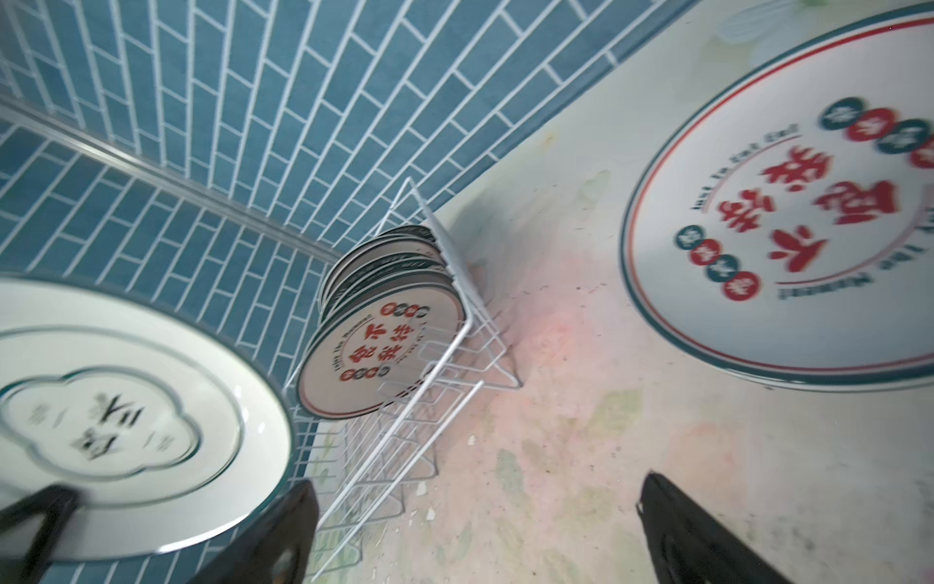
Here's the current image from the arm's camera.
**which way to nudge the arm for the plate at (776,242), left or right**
Right

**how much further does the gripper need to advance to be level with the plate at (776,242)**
Approximately 13.2 cm

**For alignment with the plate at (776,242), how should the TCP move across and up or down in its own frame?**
Right by 18.6 cm, then up by 3.1 cm

